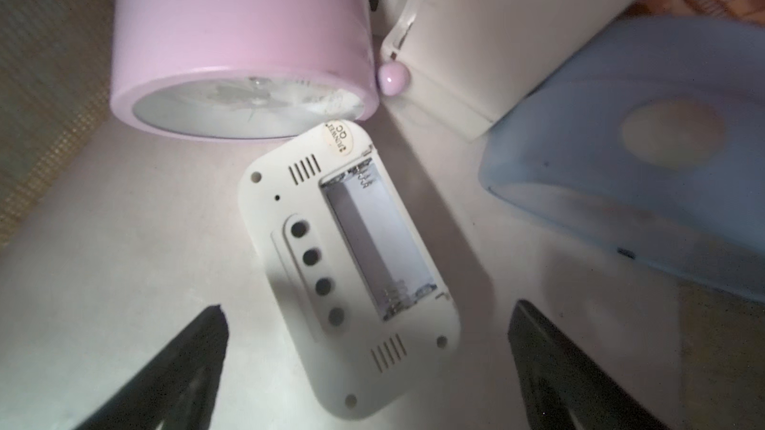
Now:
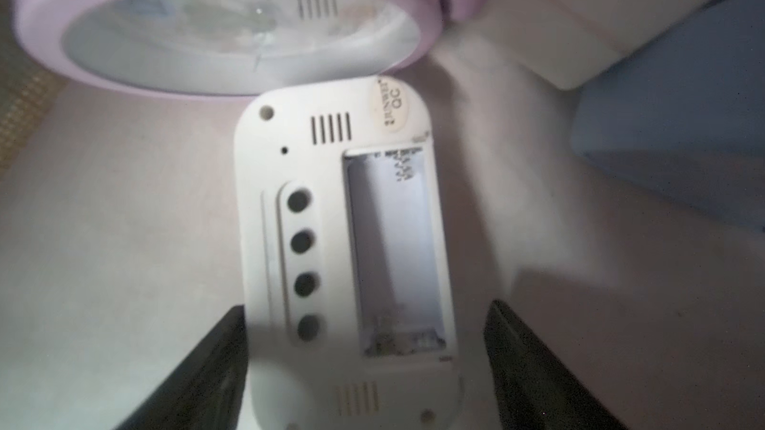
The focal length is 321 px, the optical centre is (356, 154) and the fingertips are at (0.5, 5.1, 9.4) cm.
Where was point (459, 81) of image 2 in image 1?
[402, 133]
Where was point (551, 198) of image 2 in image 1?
[476, 225]
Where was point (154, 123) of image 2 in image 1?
[165, 156]
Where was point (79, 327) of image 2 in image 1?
[89, 319]
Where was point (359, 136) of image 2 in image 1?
[325, 167]
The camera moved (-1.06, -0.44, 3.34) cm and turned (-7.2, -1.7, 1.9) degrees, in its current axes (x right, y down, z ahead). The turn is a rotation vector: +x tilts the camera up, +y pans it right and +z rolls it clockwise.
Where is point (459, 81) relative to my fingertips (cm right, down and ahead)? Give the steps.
Match in image 1: (402, 133)
Lens distortion: small
Corrected for the turn = (402, 133) rotated by (7.2, 1.7, -1.9) degrees = (411, 90)
Parallax in x = 411 - 459 = -48 px
Pixels from centre = 411 - 356 = 55 px
Depth = (focal length * move right - pixels from centre * move ahead) / parallax = (321 * (-1.06) - 55 * 3.34) / (-48) = (-340.26 - 183.7) / (-48) = -523.96 / (-48) = 10.9 cm
Right of the camera ≈ 3.5 cm
Down from the camera ≈ -2.3 cm
Offset = (right, down, depth) - fingertips = (3.5, -2.3, 10.9) - (0.5, 5.1, 9.4) = (3.0, -7.4, 1.5) cm
Is that point where the fingertips would close? no
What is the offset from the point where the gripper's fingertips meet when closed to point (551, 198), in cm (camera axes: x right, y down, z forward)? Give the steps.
Match in image 1: (476, 225)
Lens distortion: small
Corrected for the turn = (476, 225) rotated by (7.2, 1.7, -1.9) degrees = (486, 180)
Parallax in x = 486 - 551 = -65 px
Pixels from centre = 486 - 356 = 130 px
Depth = (focal length * move right - pixels from centre * move ahead) / parallax = (321 * (-1.06) - 130 * 3.34) / (-65) = (-340.26 - 434.2) / (-65) = -774.46 / (-65) = 11.9 cm
Right of the camera = (x - centre x) * depth / focal length = (551 - 356) * 11.9 / 321 = 7.2 cm
Down from the camera = (y - centre y) * depth / focal length = (198 - 154) * 11.9 / 321 = 1.6 cm
Offset = (right, down, depth) - fingertips = (7.2, 1.6, 11.9) - (0.5, 5.1, 9.4) = (6.7, -3.5, 2.5) cm
Is that point where the fingertips would close? no
